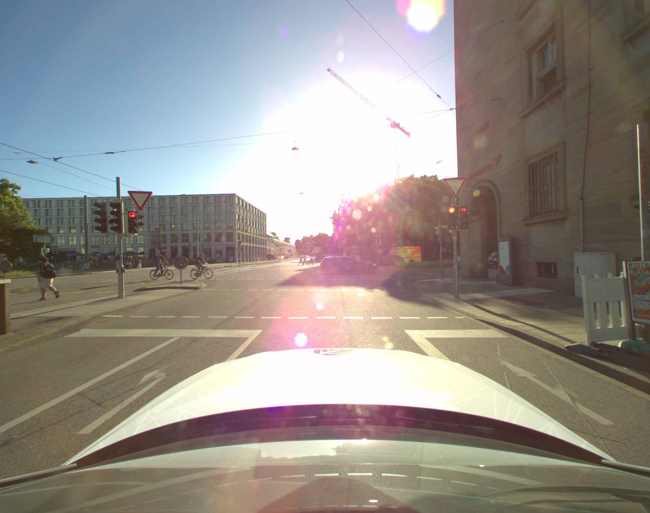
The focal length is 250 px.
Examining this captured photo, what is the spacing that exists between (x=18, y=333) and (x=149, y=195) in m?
5.82

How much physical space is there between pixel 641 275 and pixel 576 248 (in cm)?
509

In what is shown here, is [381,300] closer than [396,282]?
Yes

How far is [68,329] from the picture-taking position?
5.51 metres

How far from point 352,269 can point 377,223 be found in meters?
25.1

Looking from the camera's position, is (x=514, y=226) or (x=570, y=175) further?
(x=514, y=226)

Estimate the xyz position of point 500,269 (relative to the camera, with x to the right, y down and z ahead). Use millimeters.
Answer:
(7506, 527, 10373)

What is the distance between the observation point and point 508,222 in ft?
33.6

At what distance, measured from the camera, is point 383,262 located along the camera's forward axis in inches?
1259

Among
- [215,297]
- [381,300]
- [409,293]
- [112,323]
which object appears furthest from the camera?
[409,293]

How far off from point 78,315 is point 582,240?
47.0ft

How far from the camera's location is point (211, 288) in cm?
1181

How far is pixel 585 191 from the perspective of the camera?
705cm

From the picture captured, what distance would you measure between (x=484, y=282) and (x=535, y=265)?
2458 millimetres

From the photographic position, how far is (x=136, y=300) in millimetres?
8730

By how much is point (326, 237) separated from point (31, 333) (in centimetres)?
7400

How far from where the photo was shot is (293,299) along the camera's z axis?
9.09 meters

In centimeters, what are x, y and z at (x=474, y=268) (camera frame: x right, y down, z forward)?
(820, 65, 1335)

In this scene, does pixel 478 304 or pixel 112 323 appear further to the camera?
pixel 478 304

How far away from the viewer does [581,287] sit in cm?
357

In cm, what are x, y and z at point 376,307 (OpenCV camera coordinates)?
(156, 152, 739)

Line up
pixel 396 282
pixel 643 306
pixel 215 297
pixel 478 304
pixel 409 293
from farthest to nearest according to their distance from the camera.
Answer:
1. pixel 396 282
2. pixel 409 293
3. pixel 215 297
4. pixel 478 304
5. pixel 643 306

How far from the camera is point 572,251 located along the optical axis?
24.6ft
